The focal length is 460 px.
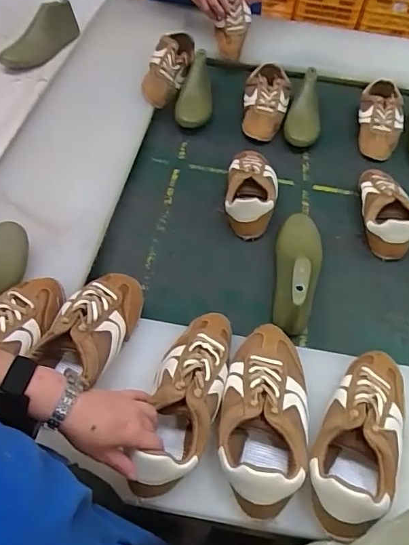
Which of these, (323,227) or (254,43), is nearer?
(323,227)

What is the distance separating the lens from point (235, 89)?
1.129 m

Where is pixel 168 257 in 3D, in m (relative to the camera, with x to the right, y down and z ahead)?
(-0.064, -0.027, 0.813)

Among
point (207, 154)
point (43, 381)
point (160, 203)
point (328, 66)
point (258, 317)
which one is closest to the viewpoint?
point (43, 381)

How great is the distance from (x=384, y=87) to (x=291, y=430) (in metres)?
0.929

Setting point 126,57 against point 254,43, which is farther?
point 254,43

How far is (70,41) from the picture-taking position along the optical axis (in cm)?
109.2

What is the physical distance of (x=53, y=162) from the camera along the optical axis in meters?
0.887

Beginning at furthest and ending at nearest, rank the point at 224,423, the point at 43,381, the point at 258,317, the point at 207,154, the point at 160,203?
the point at 207,154, the point at 160,203, the point at 258,317, the point at 224,423, the point at 43,381

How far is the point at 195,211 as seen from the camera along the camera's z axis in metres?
0.889

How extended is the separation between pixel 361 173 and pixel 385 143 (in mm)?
131

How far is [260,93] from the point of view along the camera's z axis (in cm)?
106.3

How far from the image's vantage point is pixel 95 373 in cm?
56.0

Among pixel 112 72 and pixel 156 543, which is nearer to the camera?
pixel 156 543

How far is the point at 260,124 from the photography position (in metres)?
1.033

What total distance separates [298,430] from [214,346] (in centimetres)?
14.3

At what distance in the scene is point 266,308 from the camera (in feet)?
2.409

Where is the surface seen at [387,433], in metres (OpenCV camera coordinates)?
(0.212, 0.186, 0.530)

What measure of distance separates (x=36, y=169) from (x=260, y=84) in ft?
1.804

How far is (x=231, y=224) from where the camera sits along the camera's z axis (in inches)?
33.73

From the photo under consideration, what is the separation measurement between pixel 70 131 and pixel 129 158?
0.135 m

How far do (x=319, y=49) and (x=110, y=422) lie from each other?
3.742 feet

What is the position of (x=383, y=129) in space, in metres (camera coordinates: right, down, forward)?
(0.409, -0.328, 1.054)
